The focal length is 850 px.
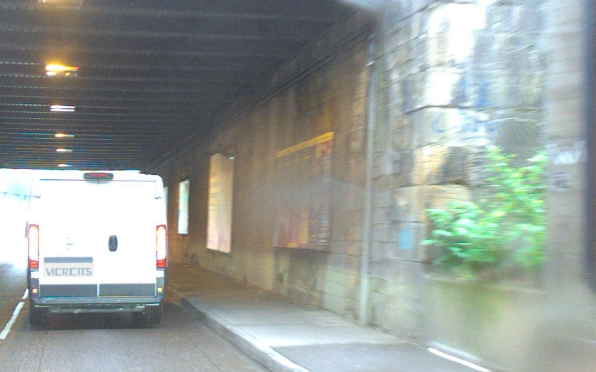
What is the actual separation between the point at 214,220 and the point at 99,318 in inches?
470

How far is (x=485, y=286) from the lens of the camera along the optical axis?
8663 mm

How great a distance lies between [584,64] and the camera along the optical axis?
7306 mm

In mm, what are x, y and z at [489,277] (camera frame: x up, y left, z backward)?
(-923, -2022, -9070)

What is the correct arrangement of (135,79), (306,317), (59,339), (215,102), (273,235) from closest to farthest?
1. (59,339)
2. (306,317)
3. (273,235)
4. (135,79)
5. (215,102)

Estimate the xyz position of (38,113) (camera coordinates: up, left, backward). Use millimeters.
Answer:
(2003, 7511, -24112)

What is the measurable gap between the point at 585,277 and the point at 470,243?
2.75 metres

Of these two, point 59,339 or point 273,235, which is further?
point 273,235

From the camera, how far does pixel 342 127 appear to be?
43.3 feet

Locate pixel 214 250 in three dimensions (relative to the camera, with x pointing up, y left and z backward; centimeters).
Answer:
(-172, 231, -2340)

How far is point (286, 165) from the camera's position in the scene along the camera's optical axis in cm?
1634

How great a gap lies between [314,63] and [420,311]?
585 cm

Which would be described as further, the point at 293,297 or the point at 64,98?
the point at 64,98

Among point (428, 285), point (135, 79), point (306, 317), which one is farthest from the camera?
point (135, 79)

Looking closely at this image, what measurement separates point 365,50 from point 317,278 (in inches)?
150

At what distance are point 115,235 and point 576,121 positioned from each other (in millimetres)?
6695

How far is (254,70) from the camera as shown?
59.6 ft

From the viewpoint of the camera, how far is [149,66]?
1761 cm

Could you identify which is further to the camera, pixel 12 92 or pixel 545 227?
pixel 12 92

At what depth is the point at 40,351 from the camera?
10441 millimetres

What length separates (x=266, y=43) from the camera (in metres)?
15.2

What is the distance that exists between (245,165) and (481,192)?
10.7 meters

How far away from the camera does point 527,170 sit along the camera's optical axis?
10.2 meters
